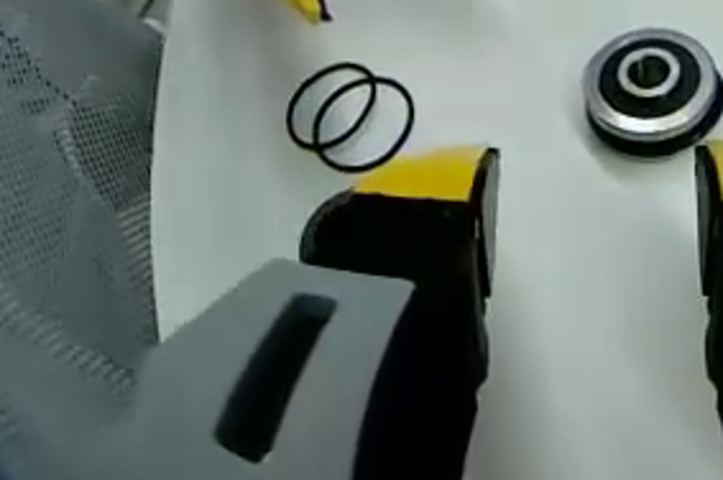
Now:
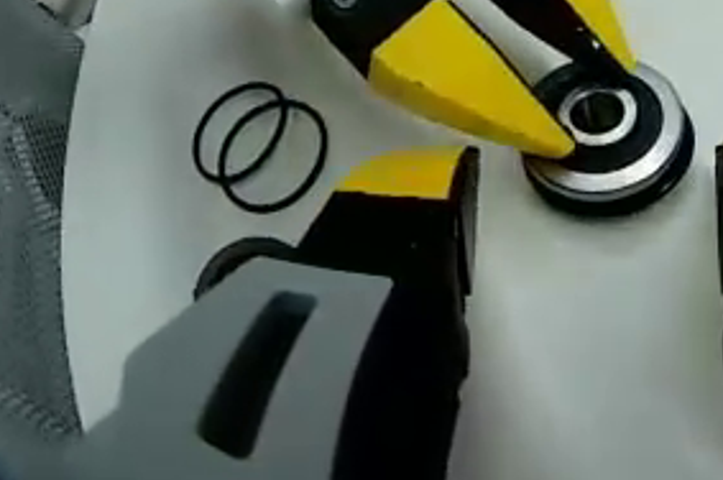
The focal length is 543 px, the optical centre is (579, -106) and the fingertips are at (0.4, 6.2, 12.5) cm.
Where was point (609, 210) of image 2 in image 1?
[656, 150]
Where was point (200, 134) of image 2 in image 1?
[293, 108]
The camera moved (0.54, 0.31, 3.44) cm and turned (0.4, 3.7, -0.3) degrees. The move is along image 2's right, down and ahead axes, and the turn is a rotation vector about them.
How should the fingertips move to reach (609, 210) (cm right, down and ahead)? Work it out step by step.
Same point in image 1: (656, 150)
Lens distortion: too large to triangulate
Depth ≈ 11.4 cm
Right of the camera ≈ 0.7 cm
Down from the camera ≈ 7.6 cm
Offset = (right, down, depth) - fingertips = (0.7, 7.6, 11.4) - (0.4, 6.2, 12.5) = (0.3, 1.4, -1.1) cm
Between the fingers? maybe
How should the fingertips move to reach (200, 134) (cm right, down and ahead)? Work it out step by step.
Same point in image 1: (293, 108)
Lens distortion: too large to triangulate
Depth ≈ 14.4 cm
Right of the camera ≈ -13.5 cm
Down from the camera ≈ 8.5 cm
Offset = (right, down, depth) - fingertips = (-13.5, 8.5, 14.4) - (0.4, 6.2, 12.5) = (-13.9, 2.3, 1.9) cm
Between the fingers? no
